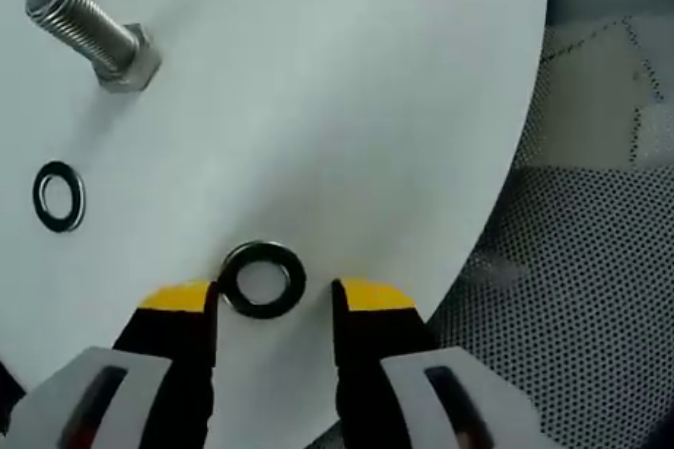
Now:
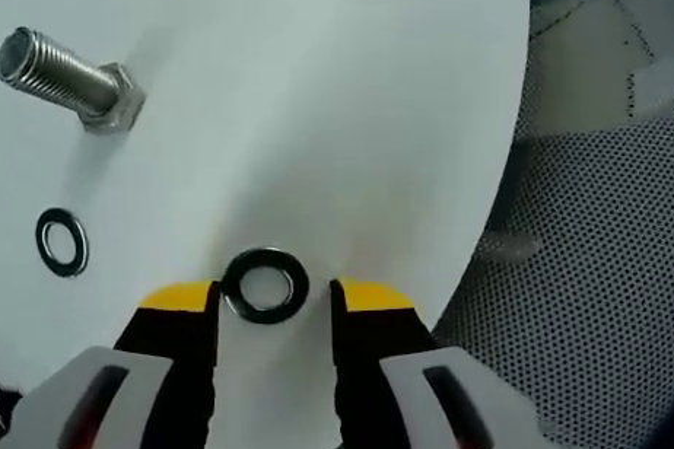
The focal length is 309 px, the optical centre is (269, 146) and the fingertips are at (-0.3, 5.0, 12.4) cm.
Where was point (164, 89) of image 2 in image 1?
[180, 57]
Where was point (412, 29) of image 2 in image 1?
[429, 29]
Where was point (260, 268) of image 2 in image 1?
[258, 262]
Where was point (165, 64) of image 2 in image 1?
[186, 31]
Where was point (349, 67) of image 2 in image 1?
[366, 57]
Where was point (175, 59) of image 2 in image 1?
[196, 27]
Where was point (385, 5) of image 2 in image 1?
[407, 2]
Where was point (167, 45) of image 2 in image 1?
[189, 14]
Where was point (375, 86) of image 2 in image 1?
[390, 79]
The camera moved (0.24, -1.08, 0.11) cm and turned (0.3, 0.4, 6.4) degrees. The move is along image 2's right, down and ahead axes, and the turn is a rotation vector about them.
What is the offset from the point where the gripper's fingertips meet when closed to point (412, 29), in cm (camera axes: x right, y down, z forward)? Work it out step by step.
Same point in image 1: (429, 29)
Lens distortion: too large to triangulate
Depth by eye ≈ 13.3 cm
Right of the camera ≈ 7.0 cm
Down from the camera ≈ -5.7 cm
From the fingertips = (right, down, depth) - fingertips = (7.0, -5.7, 13.3) - (-0.3, 5.0, 12.4) = (7.3, -10.7, 0.9) cm
Between the fingers? no
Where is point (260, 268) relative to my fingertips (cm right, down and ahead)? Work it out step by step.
Same point in image 1: (258, 262)
Lens distortion: too large to triangulate
Depth by eye ≈ 12.4 cm
Right of the camera ≈ -0.4 cm
Down from the camera ≈ 5.2 cm
From the fingertips = (right, down, depth) - fingertips = (-0.4, 5.2, 12.4) - (-0.3, 5.0, 12.4) = (-0.1, 0.2, 0.0) cm
Between the fingers? yes
